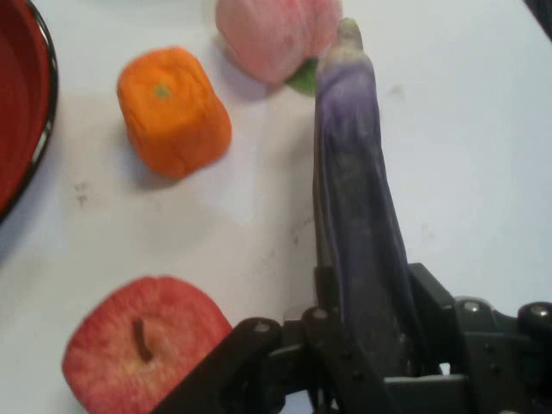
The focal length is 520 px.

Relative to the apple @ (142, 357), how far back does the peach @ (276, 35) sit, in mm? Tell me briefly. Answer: Close to 86 mm.
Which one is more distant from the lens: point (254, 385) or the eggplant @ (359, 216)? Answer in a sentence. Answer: The eggplant @ (359, 216) is further.
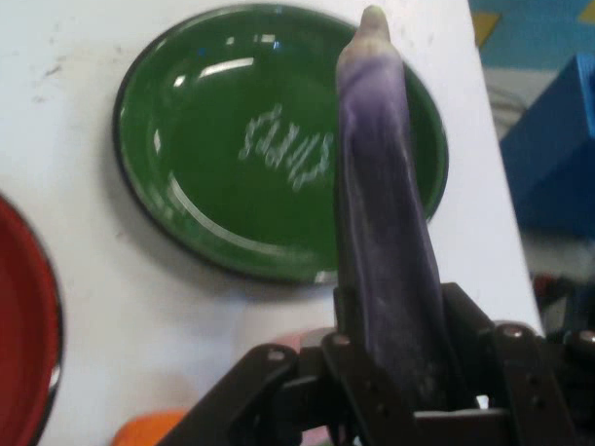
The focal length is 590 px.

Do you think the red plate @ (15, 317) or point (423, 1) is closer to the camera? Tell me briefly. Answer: The red plate @ (15, 317), I think.
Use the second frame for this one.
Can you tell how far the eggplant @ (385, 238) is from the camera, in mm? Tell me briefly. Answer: Roughly 175 mm from the viewpoint.
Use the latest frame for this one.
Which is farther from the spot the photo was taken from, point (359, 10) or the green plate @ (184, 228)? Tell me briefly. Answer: Point (359, 10).
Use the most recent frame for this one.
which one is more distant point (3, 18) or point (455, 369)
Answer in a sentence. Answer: It's point (3, 18).
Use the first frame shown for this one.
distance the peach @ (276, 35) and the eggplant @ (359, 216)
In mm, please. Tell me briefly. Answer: Close to 150 mm.
